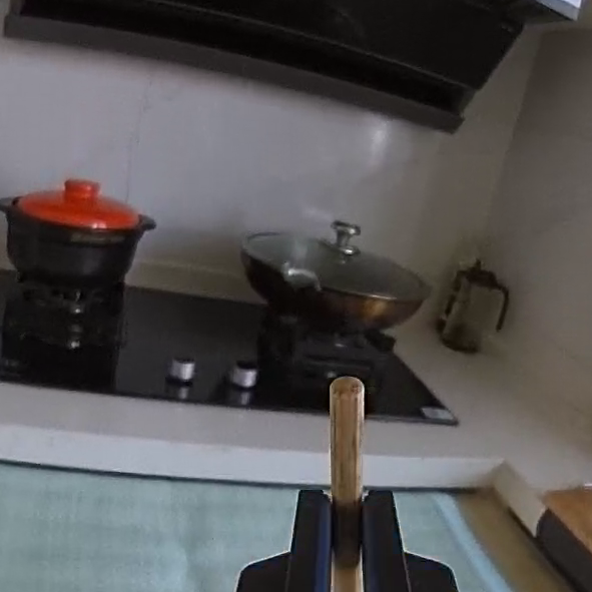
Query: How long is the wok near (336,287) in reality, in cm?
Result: 26.6 centimeters
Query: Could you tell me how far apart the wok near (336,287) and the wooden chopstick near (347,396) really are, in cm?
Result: 74.6 centimeters
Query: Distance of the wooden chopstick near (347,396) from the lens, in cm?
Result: 13.9 centimeters
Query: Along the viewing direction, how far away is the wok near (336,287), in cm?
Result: 87.9 centimeters
